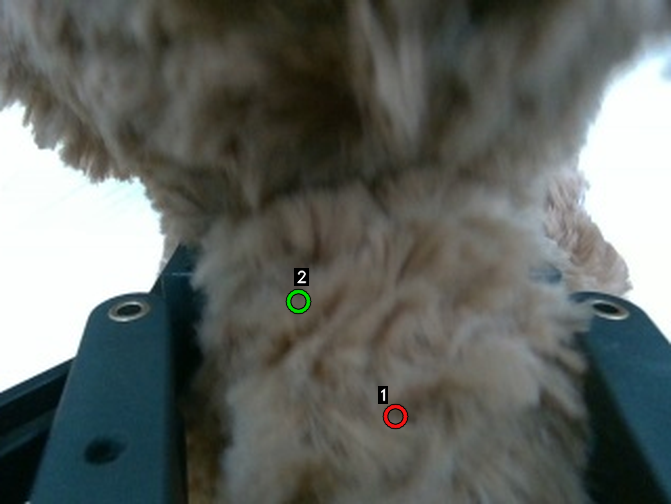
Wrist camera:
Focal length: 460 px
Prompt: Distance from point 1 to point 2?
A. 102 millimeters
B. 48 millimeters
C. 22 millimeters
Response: C. 22 millimeters

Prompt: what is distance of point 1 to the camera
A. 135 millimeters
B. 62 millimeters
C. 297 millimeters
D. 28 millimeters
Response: B. 62 millimeters

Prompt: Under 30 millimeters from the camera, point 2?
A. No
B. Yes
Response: A. No

